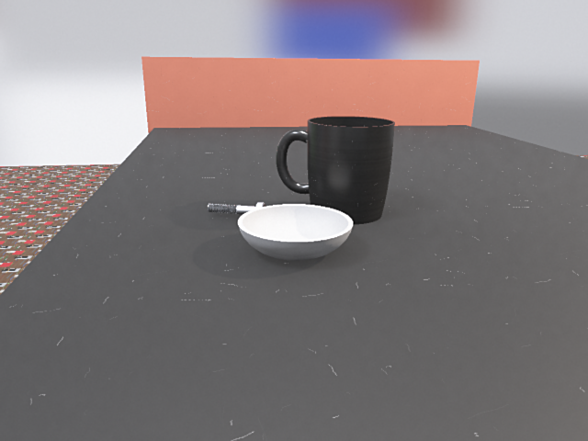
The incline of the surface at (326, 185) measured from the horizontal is 86°.
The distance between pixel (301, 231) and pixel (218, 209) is 8.6 centimetres.
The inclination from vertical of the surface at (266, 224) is 40°.
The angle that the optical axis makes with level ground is 19°.
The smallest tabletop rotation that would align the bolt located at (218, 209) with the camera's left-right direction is 11°.
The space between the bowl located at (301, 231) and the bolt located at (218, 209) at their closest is 3.0 centimetres.
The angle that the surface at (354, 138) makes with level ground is 90°.
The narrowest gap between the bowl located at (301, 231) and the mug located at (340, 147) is 2.6 centimetres.
